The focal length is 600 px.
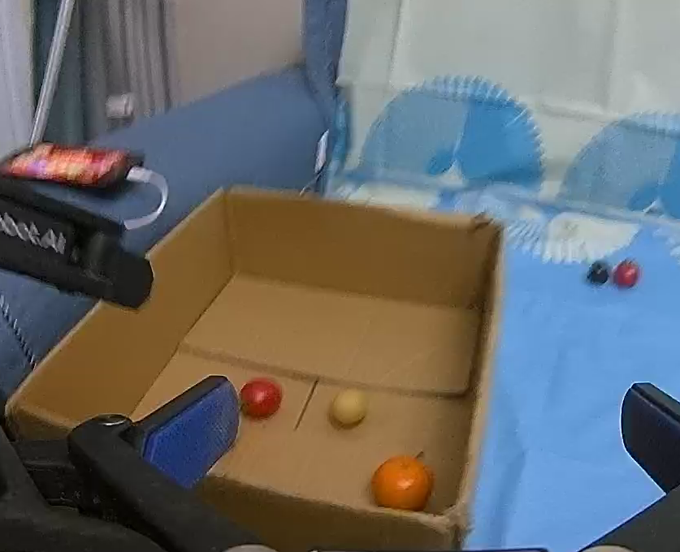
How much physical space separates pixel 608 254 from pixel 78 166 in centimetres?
63.1

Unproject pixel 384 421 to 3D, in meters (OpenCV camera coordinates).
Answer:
(0.033, 0.115, 0.472)

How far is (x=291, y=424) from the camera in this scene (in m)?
0.474

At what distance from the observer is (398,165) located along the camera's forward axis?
900 mm

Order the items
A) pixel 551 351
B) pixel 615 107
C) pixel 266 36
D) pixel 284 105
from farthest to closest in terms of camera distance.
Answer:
pixel 266 36, pixel 284 105, pixel 615 107, pixel 551 351

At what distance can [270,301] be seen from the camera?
2.019ft

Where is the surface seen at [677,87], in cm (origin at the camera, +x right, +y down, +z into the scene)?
(45.7, -25.9, 71.2)

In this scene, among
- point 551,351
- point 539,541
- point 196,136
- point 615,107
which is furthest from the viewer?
point 615,107

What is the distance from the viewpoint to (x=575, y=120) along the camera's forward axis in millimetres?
782

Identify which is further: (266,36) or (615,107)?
(266,36)

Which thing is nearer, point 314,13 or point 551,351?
point 551,351

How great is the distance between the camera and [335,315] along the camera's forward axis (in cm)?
59.6

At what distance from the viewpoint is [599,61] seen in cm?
74.5

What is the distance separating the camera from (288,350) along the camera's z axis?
0.552 m

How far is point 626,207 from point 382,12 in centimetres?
46.1

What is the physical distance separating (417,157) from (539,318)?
35.4 cm

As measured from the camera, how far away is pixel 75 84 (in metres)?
0.993

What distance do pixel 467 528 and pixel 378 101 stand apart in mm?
713

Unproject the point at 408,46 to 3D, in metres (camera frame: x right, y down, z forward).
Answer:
(0.094, -0.336, 0.844)

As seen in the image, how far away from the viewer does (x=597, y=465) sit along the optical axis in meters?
0.445

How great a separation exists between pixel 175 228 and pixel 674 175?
655 millimetres

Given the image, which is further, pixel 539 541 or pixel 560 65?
pixel 560 65

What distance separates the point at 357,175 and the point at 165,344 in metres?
0.489
